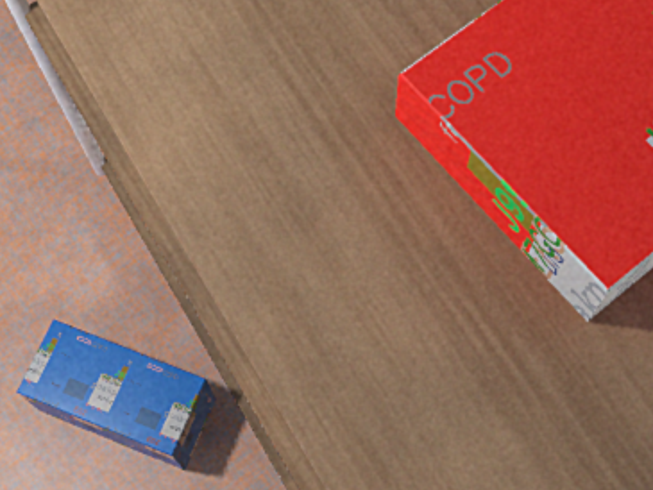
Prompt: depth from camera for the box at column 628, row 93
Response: Around 371 mm.

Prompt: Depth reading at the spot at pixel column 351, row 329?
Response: Around 379 mm.

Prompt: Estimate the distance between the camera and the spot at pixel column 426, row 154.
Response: Around 401 mm.

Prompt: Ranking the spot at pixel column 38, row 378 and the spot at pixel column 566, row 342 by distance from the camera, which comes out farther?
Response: The spot at pixel column 38, row 378.

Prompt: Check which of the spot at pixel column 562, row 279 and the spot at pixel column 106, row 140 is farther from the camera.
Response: The spot at pixel column 106, row 140.

